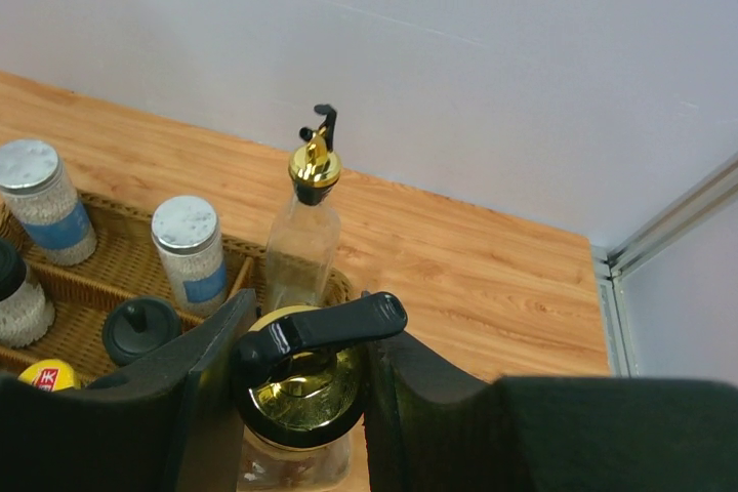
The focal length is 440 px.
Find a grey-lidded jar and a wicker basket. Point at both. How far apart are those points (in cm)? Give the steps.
Grey-lidded jar: at (27, 171), depth ≈ 38.6 cm
Wicker basket: at (120, 276), depth ≈ 50.9 cm
Offset in the image plane ≈ 10.5 cm
Depth offset = 50.9 − 38.6 = 12.3 cm
Straight-line distance = √(offset in the image plane² + depth offset²) = √(10.5² + 12.3²) = 16.2 cm
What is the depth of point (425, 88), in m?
0.542
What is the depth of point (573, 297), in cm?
60.3
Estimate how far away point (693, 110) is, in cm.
49.0
